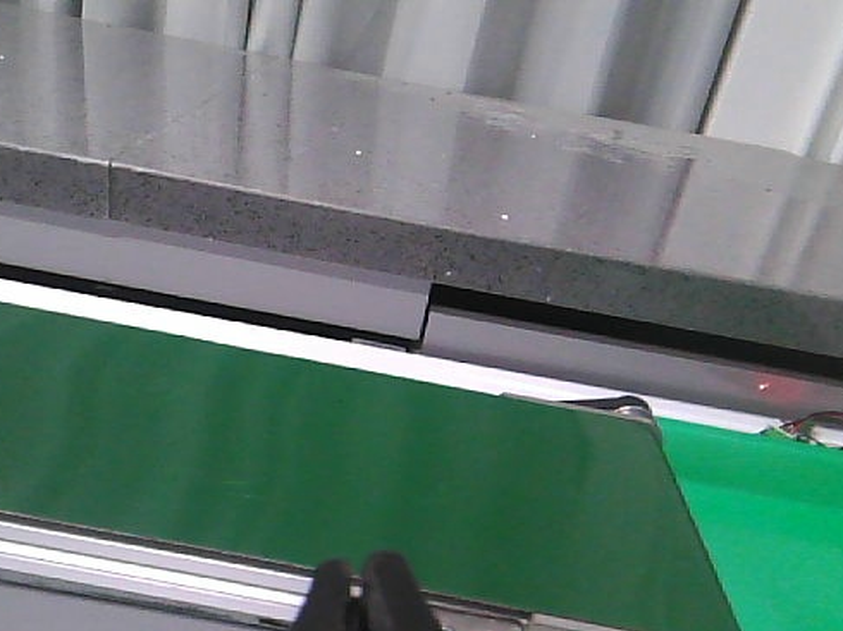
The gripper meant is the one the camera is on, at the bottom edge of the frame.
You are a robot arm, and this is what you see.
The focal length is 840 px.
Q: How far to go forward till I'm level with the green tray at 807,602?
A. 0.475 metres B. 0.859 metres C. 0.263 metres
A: C. 0.263 metres
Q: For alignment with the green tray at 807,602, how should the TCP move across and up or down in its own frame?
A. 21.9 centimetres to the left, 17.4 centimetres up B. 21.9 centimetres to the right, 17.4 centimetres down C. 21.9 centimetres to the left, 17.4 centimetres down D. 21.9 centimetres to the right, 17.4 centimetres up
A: B. 21.9 centimetres to the right, 17.4 centimetres down
